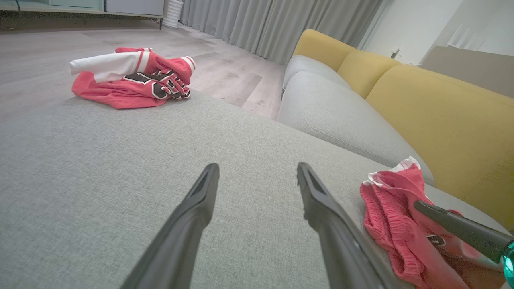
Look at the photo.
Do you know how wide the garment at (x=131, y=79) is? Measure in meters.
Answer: about 0.102 metres
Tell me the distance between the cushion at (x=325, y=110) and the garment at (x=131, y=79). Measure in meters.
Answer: about 0.646 metres
